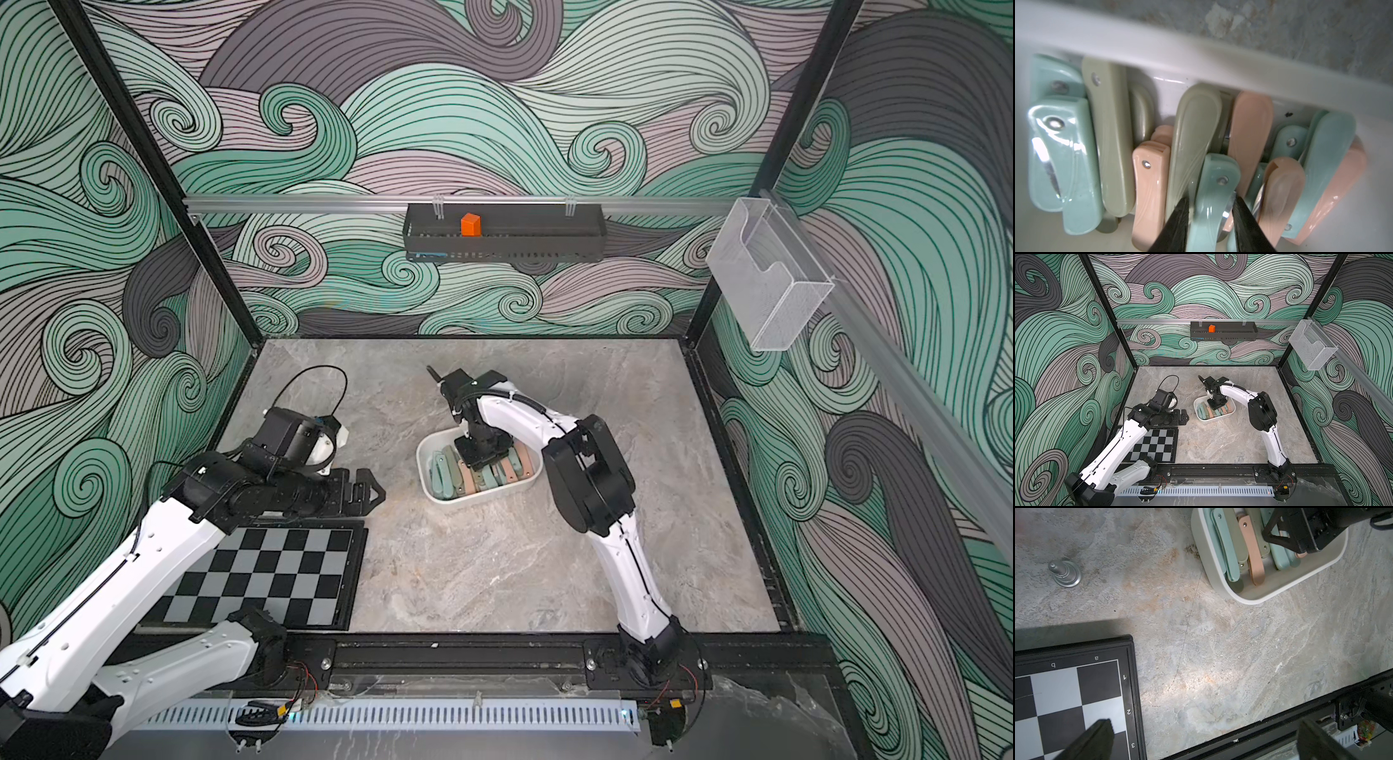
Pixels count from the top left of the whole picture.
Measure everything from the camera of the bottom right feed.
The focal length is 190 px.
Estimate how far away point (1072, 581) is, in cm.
21.4
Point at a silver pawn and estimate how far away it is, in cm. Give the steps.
Location: (1065, 575)
Endpoints: (1053, 578), (1078, 565)
Span in the image = sqrt((1078 - 1053)^2 + (578 - 565)^2) = 28 px
Physical span ≈ 3.1 cm
Depth = focal length * physical span / span in the image = 190 * 3.1 / 28 = 21.0 cm
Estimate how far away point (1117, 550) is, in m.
0.242
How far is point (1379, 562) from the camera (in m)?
0.444
